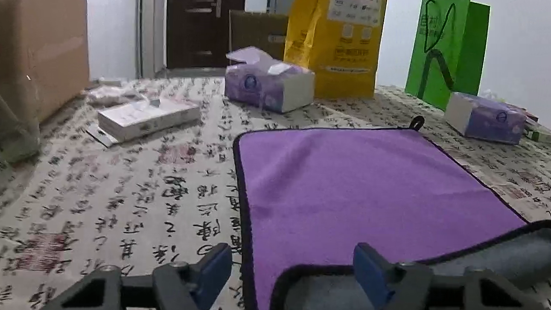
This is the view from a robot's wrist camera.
**If a slot were just wide enough for the purple tissue pack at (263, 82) to pass through, could the yellow bag at (339, 4) pass through it too?
A. yes B. no**
B

**With only a small cloth at hand, which would be harder to cover completely, the purple tissue pack or the yellow bag at (339, 4)?
A. the yellow bag B. the purple tissue pack**
A

